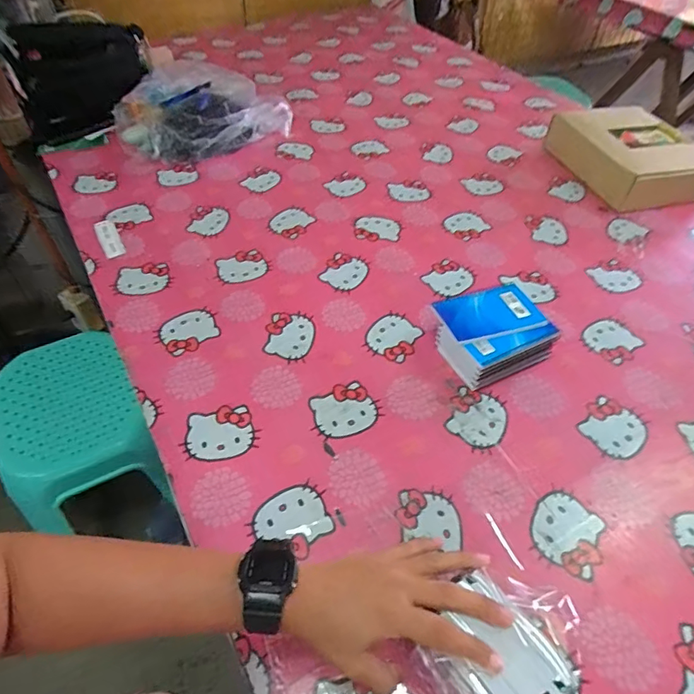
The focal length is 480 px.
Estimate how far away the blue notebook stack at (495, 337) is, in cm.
65.5
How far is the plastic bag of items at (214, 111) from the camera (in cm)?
104.6
